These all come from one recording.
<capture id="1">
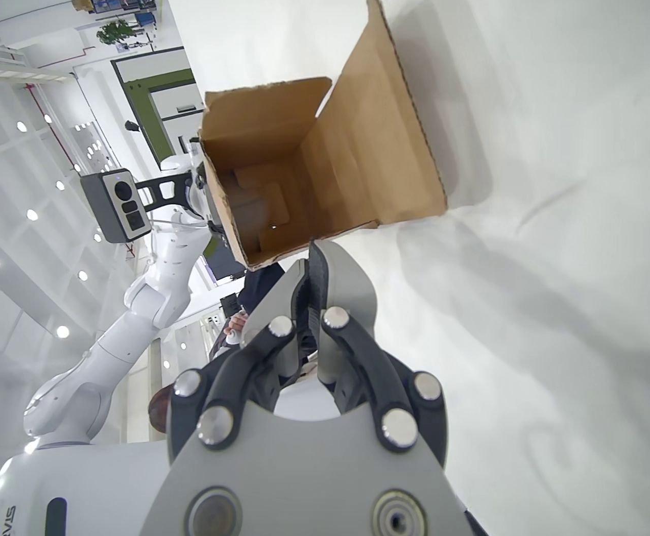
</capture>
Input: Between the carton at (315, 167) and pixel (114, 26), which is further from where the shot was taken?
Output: Between pixel (114, 26) and the carton at (315, 167), the one lying at greater depth is pixel (114, 26).
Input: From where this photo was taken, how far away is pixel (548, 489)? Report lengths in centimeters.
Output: Seen from the camera, pixel (548, 489) lies at a depth of 11 centimeters.
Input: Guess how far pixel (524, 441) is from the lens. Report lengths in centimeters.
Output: The camera is separated from pixel (524, 441) by 12 centimeters.
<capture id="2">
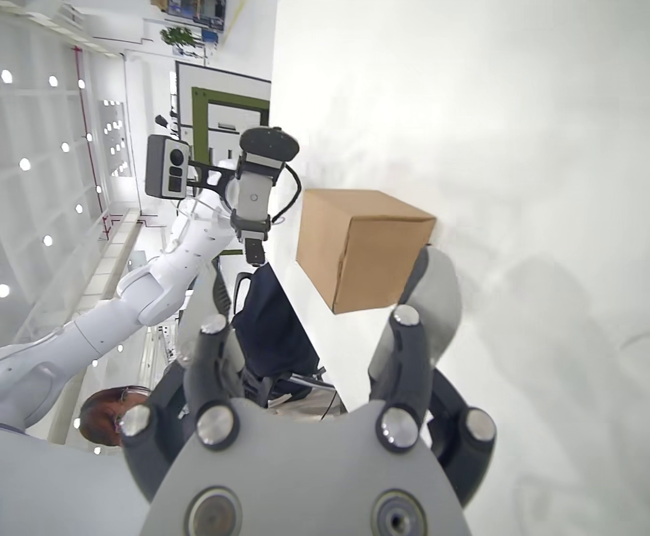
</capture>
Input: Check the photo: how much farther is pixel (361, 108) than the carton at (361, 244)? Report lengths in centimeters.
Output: With the carton at (361, 244) set to zero depth, pixel (361, 108) sits at 8 centimeters.
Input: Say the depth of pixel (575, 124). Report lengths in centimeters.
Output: The camera's distance to pixel (575, 124) comes out to 11 centimeters.
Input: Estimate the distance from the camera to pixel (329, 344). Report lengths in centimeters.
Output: In camera coordinates, pixel (329, 344) has a depth of 40 centimeters.
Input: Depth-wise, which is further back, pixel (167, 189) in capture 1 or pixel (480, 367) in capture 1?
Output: Seen from the camera, of pixel (167, 189) in capture 1 and pixel (480, 367) in capture 1 the further one is pixel (167, 189) in capture 1.
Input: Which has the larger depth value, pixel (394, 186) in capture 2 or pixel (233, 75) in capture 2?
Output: Comparing pixel (394, 186) in capture 2 with pixel (233, 75) in capture 2, the object at greater depth is pixel (233, 75) in capture 2.
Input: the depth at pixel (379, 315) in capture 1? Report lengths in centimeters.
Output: Judging by eye, pixel (379, 315) in capture 1 is 21 centimeters from the camera.
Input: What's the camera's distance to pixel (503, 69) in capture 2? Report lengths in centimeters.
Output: The depth at pixel (503, 69) in capture 2 is 13 centimeters.
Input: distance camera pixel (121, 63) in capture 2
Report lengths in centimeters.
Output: Judging by eye, pixel (121, 63) in capture 2 is 413 centimeters from the camera.
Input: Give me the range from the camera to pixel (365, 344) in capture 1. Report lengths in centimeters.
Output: Pixel (365, 344) in capture 1 sits 7 centimeters from the camera.
